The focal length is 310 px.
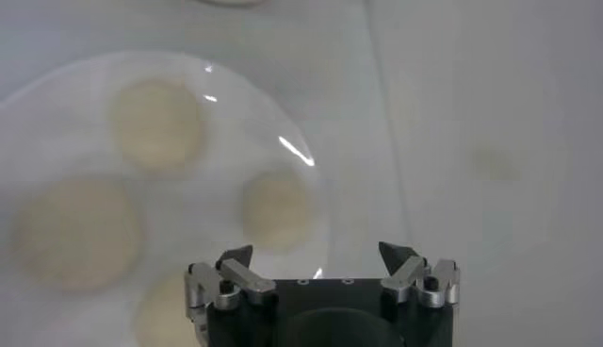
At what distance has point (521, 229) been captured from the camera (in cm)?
38.4

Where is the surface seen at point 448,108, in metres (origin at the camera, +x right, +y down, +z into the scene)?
(0.208, -0.101, 0.446)

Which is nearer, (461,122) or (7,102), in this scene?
(7,102)

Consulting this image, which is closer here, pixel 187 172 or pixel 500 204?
pixel 187 172

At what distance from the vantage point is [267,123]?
0.344 metres

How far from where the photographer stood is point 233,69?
353 mm

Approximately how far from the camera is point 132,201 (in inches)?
10.41

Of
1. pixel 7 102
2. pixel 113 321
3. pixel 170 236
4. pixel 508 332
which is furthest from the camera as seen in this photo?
pixel 508 332

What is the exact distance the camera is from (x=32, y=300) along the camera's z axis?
0.213m

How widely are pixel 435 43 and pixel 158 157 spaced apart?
0.411m

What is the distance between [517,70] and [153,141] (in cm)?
42.5

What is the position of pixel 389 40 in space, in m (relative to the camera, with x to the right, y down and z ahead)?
(0.143, -0.231, 0.514)

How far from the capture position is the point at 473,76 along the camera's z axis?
0.417m

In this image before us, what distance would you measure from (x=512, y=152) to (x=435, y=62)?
0.168m

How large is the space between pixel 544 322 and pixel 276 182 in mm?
362

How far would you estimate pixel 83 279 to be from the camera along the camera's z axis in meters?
0.234

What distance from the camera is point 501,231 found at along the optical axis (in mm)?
401

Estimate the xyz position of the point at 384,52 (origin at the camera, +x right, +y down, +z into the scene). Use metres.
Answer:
(0.137, -0.214, 0.522)

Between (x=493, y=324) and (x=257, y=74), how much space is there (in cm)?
44.8

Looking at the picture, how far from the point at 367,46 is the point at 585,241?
397mm

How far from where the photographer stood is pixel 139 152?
0.273m

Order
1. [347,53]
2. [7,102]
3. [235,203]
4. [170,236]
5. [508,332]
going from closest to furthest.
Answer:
[7,102]
[170,236]
[235,203]
[508,332]
[347,53]

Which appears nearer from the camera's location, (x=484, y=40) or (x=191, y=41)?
(x=191, y=41)
